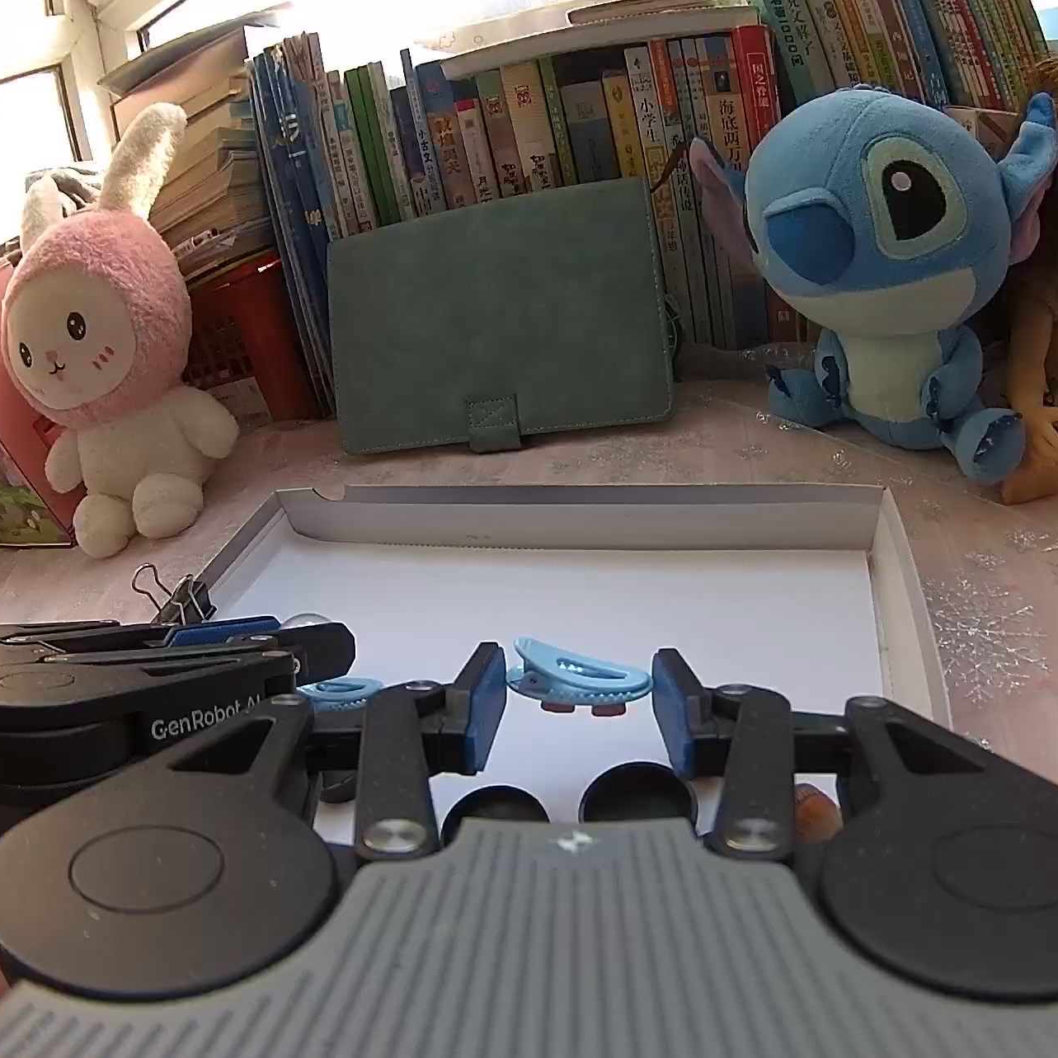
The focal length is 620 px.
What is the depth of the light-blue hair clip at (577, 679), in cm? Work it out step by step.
Real span ≈ 1.3 cm
Edges: (570, 707), (585, 655)
Span in the image = √((585 - 570)² + (707 - 655)²) = 54 px
Depth = focal length · real span / span in the image = 620 · 1.3 / 54 = 14.9 cm
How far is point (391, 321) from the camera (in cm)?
36.8
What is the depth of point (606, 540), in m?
0.270
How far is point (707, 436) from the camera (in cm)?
34.2
